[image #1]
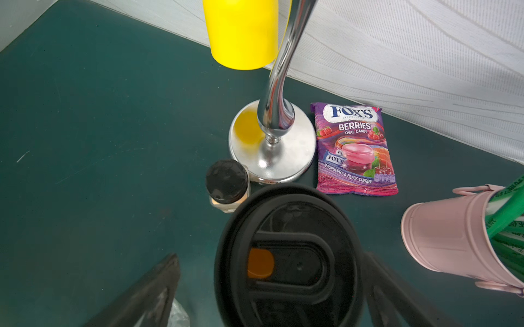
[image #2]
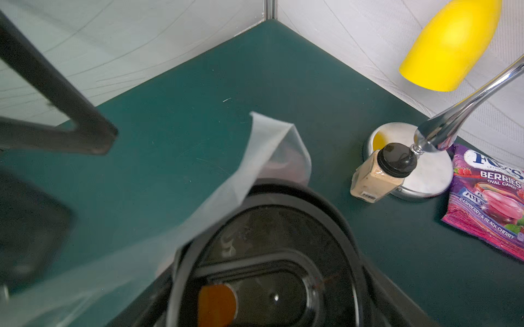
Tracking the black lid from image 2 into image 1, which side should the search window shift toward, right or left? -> left
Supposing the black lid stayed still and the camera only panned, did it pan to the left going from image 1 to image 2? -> yes
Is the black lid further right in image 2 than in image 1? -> yes
